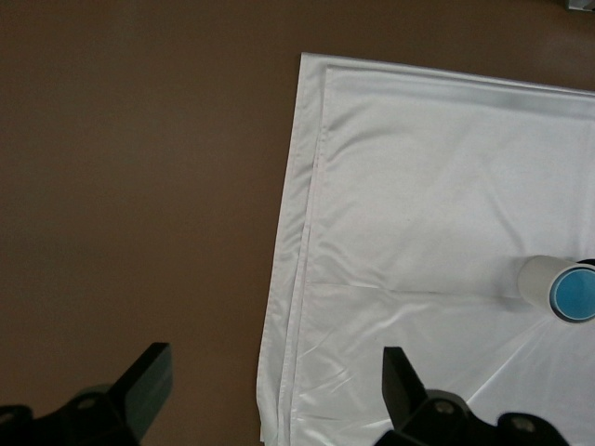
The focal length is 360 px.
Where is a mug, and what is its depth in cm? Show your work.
Pixel: (532, 278)
Endpoints: (552, 314), (563, 259)
Apparent size = √((563 − 552)² + (314 − 259)²) = 56 px
Physical size ≈ 8.8 cm
Depth = focal length × physical size ÷ apparent size = 360 × 8.8 ÷ 56 = 56.6 cm
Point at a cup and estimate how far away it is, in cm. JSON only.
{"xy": [575, 295], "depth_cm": 52.2}
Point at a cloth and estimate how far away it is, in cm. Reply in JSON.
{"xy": [418, 186], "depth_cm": 59.1}
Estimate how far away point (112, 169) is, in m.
0.598
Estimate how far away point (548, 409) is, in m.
0.631
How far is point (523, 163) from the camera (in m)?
0.585
